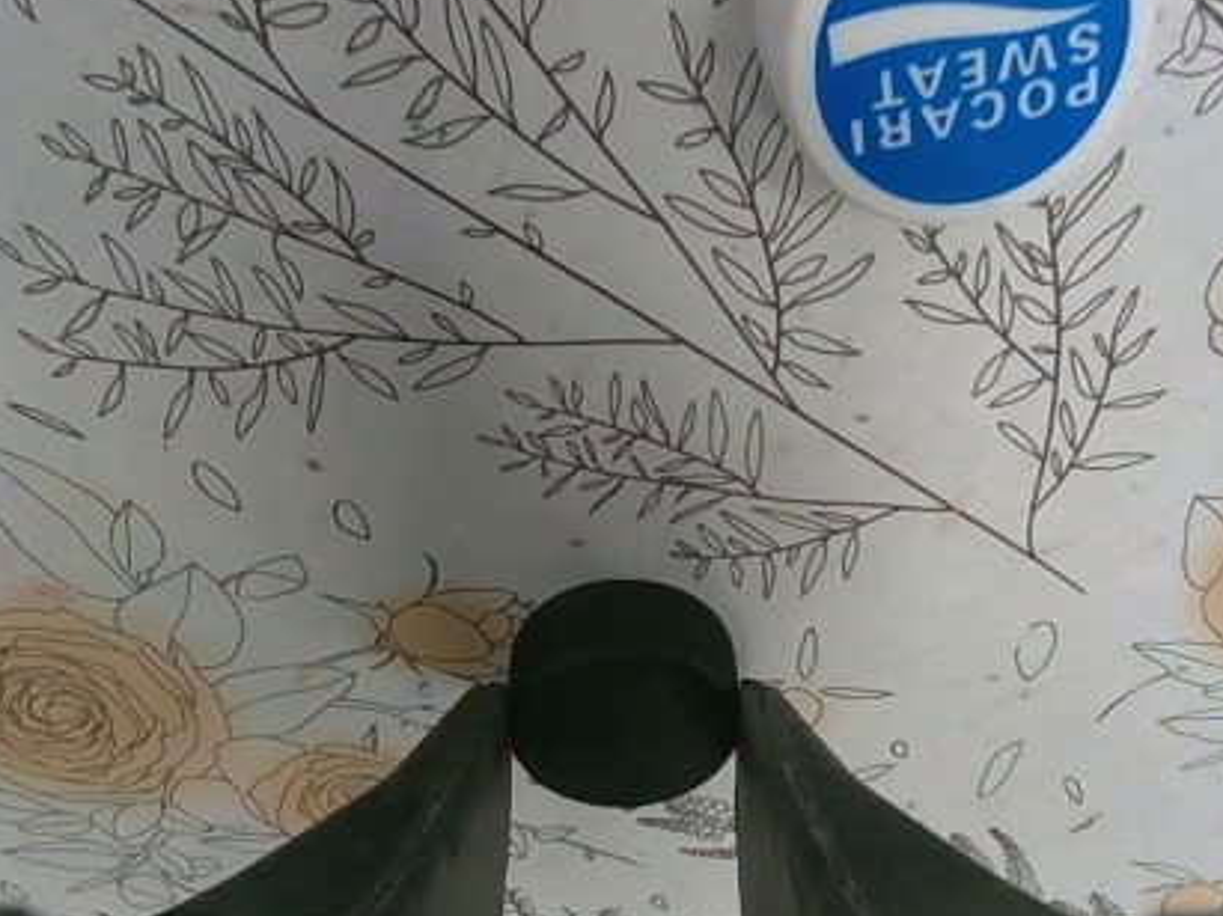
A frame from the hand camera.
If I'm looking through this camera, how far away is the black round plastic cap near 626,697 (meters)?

0.141

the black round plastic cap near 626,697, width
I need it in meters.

0.028

